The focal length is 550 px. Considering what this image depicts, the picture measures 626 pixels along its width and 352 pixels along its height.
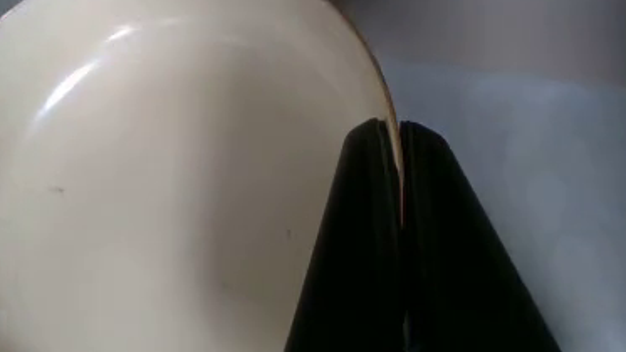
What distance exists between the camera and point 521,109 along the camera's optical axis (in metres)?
0.689

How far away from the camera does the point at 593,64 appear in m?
0.556

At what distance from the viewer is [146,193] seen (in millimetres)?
170

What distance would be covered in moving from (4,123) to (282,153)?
0.088 m

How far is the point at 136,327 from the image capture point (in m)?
0.164

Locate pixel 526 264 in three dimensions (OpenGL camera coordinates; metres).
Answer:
(0.273, -0.112, -0.686)

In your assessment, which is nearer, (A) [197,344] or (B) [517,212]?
(A) [197,344]

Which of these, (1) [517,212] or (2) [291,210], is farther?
(1) [517,212]

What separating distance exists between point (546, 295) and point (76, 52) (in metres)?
0.644

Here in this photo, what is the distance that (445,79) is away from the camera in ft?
2.389

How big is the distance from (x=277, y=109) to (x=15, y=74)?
82 mm

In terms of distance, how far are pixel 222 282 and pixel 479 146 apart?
0.611 metres

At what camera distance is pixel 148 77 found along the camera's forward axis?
172 millimetres

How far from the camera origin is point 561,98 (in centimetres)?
66.2

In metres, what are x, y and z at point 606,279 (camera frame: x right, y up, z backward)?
(0.356, -0.125, -0.642)

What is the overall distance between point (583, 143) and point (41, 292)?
2.138ft

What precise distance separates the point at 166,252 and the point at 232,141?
0.125 feet

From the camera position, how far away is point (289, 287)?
0.497ft

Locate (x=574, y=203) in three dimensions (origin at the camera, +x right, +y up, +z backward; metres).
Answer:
(0.326, -0.035, -0.661)

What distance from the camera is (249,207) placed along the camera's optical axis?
0.160 meters
